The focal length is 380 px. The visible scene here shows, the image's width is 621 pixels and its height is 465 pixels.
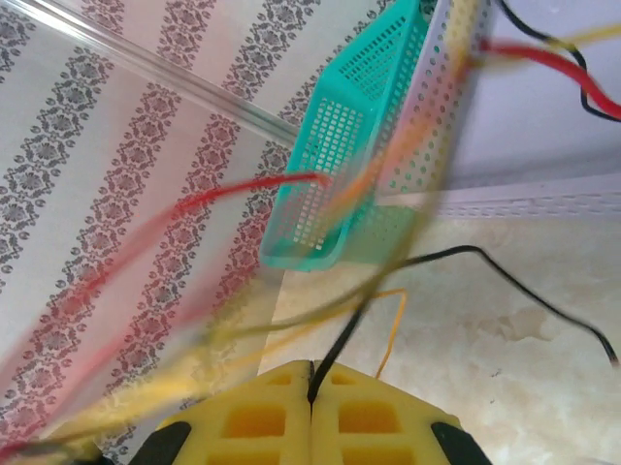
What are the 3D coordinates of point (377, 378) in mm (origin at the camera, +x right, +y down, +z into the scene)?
(74, 156, 418)

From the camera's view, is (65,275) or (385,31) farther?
(65,275)

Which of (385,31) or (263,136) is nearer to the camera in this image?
(385,31)

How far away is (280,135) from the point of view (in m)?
0.872

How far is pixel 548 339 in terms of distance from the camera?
0.899ft

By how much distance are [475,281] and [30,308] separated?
2.202 ft

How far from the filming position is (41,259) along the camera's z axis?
635mm

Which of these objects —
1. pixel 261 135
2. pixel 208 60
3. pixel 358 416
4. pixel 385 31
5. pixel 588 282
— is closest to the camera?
pixel 358 416

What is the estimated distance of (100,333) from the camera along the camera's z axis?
2.161 ft

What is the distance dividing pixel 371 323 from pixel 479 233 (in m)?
0.171

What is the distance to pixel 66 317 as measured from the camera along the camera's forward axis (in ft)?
2.097

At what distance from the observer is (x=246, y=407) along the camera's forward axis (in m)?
0.071

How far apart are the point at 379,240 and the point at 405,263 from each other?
5.0cm

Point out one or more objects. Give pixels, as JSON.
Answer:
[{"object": "black strand", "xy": [456, 251]}]

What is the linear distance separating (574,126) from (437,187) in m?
0.140

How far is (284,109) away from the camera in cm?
82.5

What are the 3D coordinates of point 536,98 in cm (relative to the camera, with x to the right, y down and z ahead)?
(21.3, -13.1, 35.6)

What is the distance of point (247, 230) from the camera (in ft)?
2.686
